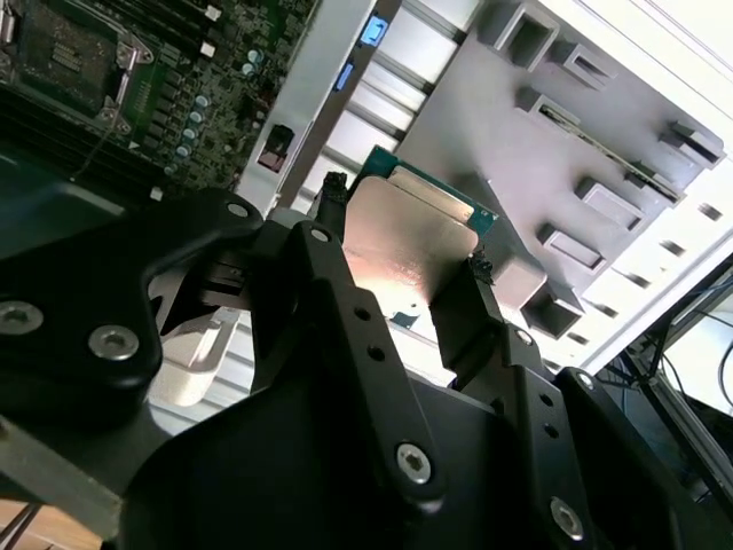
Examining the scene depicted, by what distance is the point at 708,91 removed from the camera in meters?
0.33

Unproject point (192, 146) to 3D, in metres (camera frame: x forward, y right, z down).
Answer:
(0.337, -0.128, -0.094)

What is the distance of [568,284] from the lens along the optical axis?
412 millimetres

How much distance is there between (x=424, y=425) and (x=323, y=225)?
68 mm

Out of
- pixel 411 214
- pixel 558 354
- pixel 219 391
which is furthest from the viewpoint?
pixel 219 391

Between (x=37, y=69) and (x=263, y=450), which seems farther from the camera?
(x=37, y=69)

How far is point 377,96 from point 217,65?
4.52 inches

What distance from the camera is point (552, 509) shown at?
0.07m

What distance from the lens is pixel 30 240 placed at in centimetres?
28.4

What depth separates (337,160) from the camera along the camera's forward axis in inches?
14.37

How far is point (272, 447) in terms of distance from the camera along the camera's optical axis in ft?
0.21

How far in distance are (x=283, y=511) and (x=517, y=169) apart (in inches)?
13.67

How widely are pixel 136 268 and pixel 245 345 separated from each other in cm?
40.5

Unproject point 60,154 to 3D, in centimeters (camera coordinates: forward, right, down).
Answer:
(34.0, -23.0, -9.0)

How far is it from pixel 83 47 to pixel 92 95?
0.03 meters

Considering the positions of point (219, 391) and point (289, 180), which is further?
point (219, 391)

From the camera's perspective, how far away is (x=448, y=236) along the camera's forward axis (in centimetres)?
14.2

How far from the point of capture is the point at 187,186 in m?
0.35

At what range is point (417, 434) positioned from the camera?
0.07 m

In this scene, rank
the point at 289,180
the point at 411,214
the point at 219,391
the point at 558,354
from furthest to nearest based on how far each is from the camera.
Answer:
the point at 219,391 → the point at 558,354 → the point at 289,180 → the point at 411,214

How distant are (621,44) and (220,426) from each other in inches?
14.48

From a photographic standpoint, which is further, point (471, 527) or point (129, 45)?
point (129, 45)

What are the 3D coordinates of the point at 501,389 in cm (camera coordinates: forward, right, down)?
(10.0, 3.0, 2.6)
